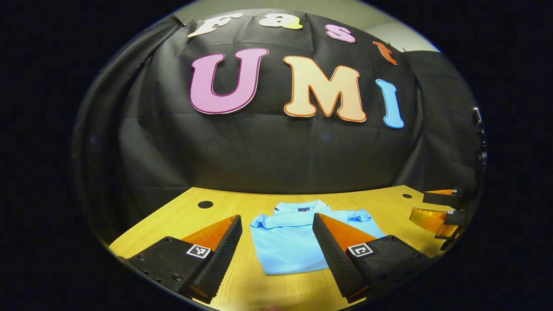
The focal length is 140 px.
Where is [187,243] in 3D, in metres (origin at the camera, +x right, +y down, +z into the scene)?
(-0.062, 0.068, 0.064)

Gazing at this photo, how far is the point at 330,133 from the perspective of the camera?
478 millimetres

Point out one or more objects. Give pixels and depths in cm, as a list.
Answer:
- wooden table [181, 217]: 31.3 cm
- light blue polo shirt [290, 241]: 26.6 cm

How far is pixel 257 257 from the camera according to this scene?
21.1 cm

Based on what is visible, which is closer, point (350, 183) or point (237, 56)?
point (237, 56)

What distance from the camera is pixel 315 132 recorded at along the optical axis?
1.561 feet

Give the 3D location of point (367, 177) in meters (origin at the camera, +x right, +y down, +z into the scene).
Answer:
(0.404, 0.106, 0.525)

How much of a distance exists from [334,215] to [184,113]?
0.656 meters

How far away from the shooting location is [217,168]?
1.633 feet

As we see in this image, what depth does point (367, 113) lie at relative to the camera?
18.47 inches

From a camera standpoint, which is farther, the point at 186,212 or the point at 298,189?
the point at 298,189

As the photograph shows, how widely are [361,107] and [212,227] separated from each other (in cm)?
61.7

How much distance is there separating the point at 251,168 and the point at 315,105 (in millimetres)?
342

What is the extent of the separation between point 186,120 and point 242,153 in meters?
0.267

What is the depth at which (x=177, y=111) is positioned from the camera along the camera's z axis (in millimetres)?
425

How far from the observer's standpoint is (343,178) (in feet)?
1.701

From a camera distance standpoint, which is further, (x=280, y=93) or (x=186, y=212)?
(x=280, y=93)

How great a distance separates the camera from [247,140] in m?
0.476
